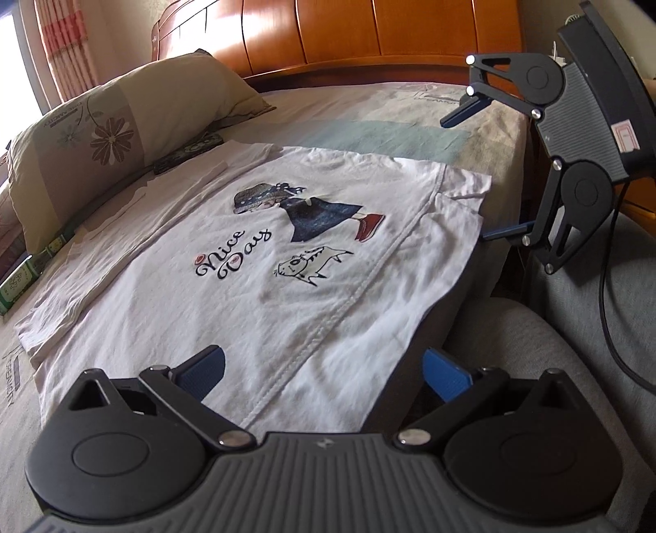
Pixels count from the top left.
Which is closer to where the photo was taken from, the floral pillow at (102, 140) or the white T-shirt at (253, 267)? The white T-shirt.
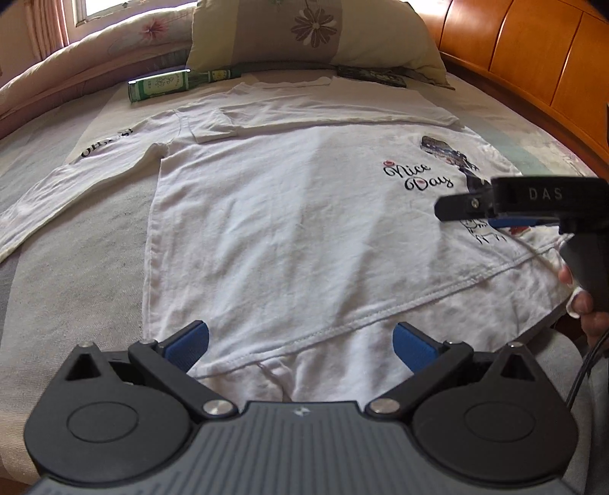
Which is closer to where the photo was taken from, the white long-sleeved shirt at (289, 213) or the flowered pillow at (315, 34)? The white long-sleeved shirt.
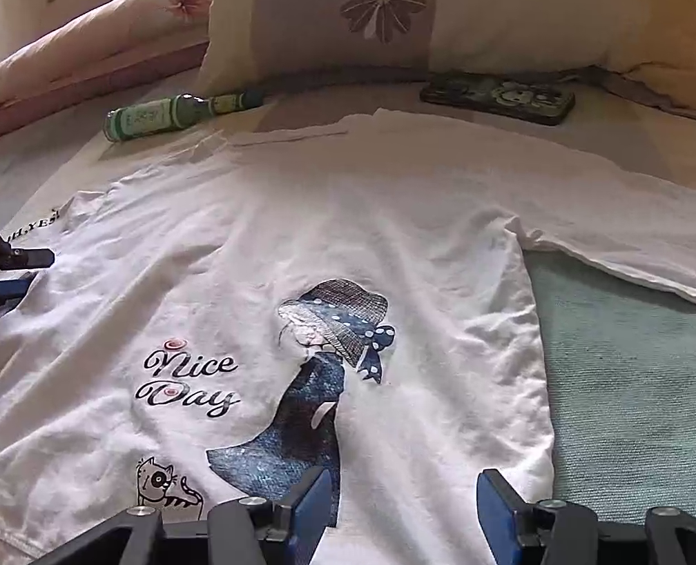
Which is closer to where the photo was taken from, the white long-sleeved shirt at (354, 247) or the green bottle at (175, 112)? The white long-sleeved shirt.
